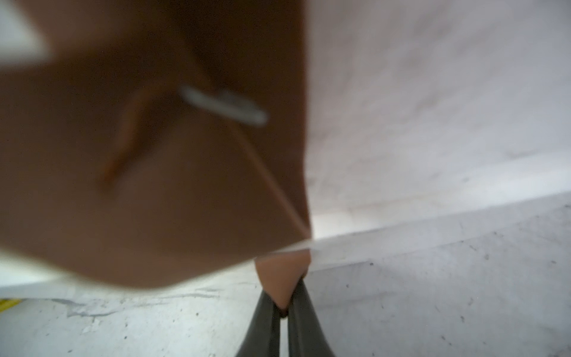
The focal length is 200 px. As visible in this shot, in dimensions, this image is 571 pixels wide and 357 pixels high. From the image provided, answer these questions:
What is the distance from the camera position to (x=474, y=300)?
0.110 m

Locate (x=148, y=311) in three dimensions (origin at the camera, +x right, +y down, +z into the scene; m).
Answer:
(-0.081, 0.077, 0.120)

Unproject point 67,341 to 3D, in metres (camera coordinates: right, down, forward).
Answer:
(-0.125, 0.090, 0.116)

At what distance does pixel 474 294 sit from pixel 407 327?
43 millimetres

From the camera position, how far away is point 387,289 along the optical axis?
0.116 metres

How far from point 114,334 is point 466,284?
20.5 centimetres

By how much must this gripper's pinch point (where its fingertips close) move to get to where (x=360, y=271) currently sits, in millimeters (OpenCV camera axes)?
(47, 4, 26)

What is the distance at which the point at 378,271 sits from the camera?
12.0 centimetres

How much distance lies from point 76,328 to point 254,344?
13.6cm

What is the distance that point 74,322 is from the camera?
12.1 cm

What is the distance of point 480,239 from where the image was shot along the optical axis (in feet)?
0.406

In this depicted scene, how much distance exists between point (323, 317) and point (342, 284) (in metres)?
0.020

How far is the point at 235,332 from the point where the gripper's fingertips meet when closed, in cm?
4.5

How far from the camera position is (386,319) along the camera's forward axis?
0.109m

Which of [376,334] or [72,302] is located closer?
[376,334]

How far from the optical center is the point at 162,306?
0.397ft

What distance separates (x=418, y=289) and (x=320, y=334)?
0.281 feet

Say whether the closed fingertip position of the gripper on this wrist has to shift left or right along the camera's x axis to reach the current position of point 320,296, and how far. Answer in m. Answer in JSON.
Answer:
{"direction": "right", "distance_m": 0.022}

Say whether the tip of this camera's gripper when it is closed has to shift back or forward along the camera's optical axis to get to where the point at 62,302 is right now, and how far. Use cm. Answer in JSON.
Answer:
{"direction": "forward", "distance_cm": 3.2}

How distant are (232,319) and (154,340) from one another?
45 millimetres

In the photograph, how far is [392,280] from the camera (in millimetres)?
118

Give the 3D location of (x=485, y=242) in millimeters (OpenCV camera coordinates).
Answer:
(125, 39, 123)

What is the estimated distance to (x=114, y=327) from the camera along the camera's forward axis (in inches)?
4.64

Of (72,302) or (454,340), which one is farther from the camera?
(72,302)
